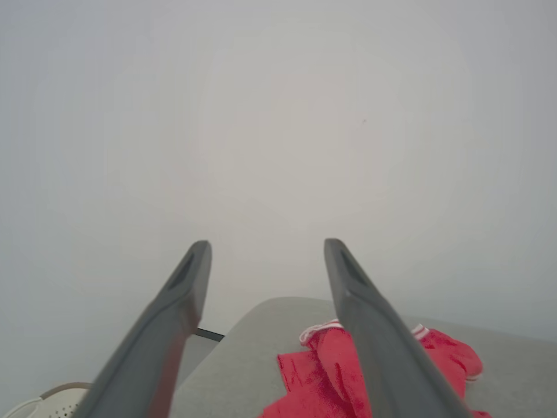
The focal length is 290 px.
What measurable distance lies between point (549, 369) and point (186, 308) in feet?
1.48

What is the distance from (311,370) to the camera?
32.0 centimetres

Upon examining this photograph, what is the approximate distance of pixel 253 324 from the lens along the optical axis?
0.43 meters

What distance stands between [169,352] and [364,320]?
48 mm

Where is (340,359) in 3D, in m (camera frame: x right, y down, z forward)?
(0.060, 0.147, 0.284)

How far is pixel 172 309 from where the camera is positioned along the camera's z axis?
75mm

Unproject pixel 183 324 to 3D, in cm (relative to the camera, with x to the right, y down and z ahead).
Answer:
(-2.5, 3.1, 7.6)

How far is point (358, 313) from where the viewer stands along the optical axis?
7.5cm

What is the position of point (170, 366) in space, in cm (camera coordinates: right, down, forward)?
(-2.6, 3.7, 6.7)

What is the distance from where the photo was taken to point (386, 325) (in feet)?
0.23

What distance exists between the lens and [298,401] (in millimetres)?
292

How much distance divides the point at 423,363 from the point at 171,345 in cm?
5.7

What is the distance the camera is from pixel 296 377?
31.8cm

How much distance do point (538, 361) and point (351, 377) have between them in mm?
253

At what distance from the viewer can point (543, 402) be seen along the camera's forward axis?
11.27 inches

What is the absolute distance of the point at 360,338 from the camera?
7.5 cm
